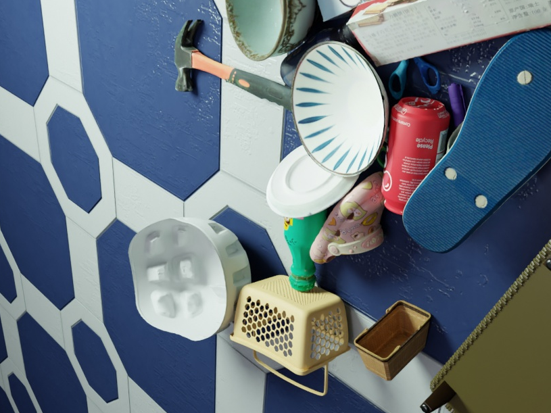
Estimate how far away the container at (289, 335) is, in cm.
105.8
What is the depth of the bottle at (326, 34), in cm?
86.6
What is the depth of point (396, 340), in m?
0.884
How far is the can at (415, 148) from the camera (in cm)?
80.5
